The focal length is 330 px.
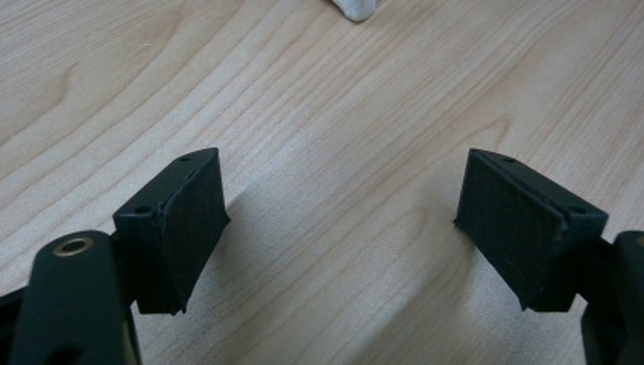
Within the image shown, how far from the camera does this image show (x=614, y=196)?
0.110 metres

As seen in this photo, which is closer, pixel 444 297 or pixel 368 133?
pixel 444 297

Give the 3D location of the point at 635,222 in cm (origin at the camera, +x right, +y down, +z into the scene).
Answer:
(10.2, 1.3, 10.6)

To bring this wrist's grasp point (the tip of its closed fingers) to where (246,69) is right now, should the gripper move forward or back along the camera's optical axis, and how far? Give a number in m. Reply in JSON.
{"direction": "forward", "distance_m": 0.022}

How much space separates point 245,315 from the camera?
3.70 inches

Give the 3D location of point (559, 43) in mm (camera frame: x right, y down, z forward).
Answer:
(100, -59, 137)

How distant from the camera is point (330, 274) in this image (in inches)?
3.89

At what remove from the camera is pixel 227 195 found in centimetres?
10.9

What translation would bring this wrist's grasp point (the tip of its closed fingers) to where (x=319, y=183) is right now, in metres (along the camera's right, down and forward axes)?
(-0.006, 0.005, 0.003)

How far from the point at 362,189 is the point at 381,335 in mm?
44

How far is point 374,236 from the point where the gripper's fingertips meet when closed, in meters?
0.025

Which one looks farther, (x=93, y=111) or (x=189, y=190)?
(x=93, y=111)

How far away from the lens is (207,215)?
84mm

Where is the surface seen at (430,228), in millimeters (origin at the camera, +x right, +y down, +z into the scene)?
(34, 15, 105)

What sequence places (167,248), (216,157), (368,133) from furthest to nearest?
(368,133) → (216,157) → (167,248)

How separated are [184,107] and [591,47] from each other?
167 mm

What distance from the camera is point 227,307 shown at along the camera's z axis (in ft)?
0.311

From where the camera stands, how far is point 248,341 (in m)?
0.091

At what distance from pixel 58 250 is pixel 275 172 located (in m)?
0.062

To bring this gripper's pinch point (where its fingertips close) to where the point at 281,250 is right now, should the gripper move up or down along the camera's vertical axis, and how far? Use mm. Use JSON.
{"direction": "down", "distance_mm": 25}

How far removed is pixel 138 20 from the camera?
140mm

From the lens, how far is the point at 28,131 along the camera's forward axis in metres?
0.117

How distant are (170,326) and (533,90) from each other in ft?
0.494

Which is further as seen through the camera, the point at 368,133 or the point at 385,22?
the point at 385,22

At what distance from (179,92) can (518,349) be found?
13.9 centimetres

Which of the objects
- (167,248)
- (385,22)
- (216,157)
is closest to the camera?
(167,248)

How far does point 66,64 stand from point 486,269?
171mm
